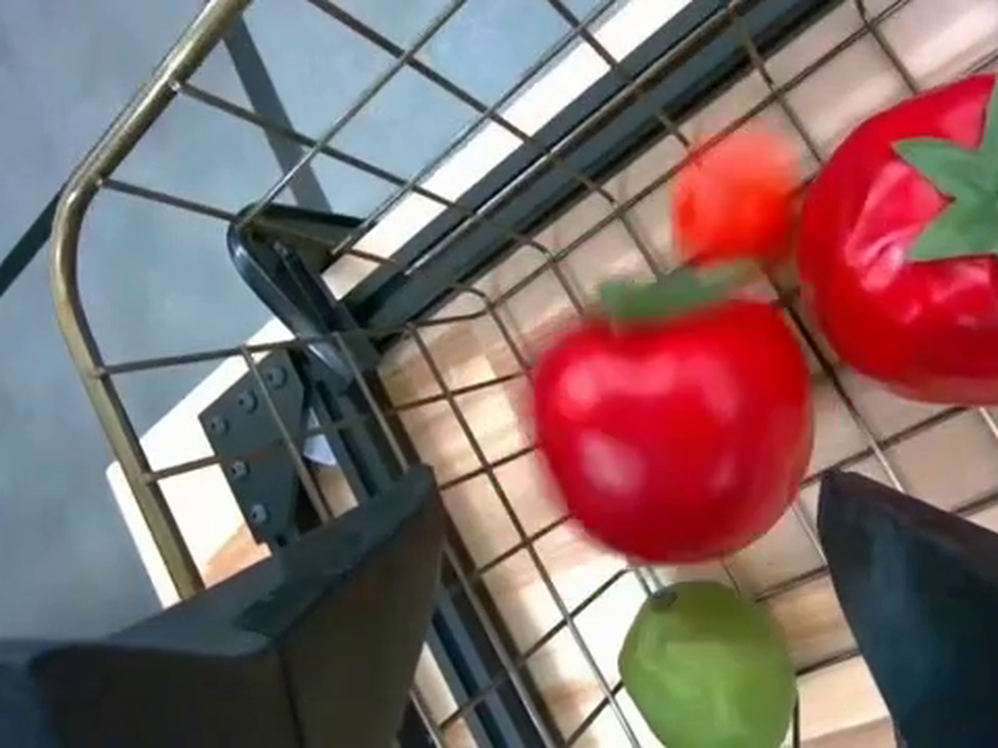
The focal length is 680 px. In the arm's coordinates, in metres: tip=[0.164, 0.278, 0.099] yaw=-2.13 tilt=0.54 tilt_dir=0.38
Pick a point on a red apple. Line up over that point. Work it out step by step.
Red apple: pixel (672, 424)
Spot straight below the gripper: (702, 460)
Gap right in the picture ~ -0.007 m
Gap up in the picture ~ 0.007 m
Picture right, in the arm's axes = (cos(yaw), sin(yaw)) = (cos(-2.13), sin(-2.13)) = (-0.531, -0.848)
Picture up, in the arm's axes = (-sin(yaw), cos(yaw)) = (0.848, -0.531)
Move = gap right * picture right + gap up * picture up = -0.007 * (-0.531, -0.848) + 0.007 * (0.848, -0.531) = (0.010, 0.002) m
Goal = tip + move = (0.164, 0.278) + (0.010, 0.002) = (0.174, 0.280) m
Length of the move = sqrt(0.010**2 + 0.002**2) = 0.010 m
Already lined up (within 0.02 m)? 0.010 < 0.02, so yes
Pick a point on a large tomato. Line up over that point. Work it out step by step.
Large tomato: pixel (984, 237)
Spot straight below the gripper: (702, 460)
Gap right in the picture ~ 0.051 m
Gap up in the picture ~ 0.044 m
Picture right, in the arm's axes = (cos(yaw), sin(yaw)) = (cos(-2.13), sin(-2.13)) = (-0.531, -0.848)
Picture up, in the arm's axes = (-sin(yaw), cos(yaw)) = (0.848, -0.531)
Move = gap right * picture right + gap up * picture up = 0.051 * (-0.531, -0.848) + 0.044 * (0.848, -0.531) = (0.010, -0.067) m
Goal = tip + move = (0.164, 0.278) + (0.010, -0.067) = (0.174, 0.211) m
Length of the move = sqrt(0.010**2 + (-0.067)**2) = 0.068 m
Already lined up (within 0.02 m)? 0.068 >= 0.02, so no
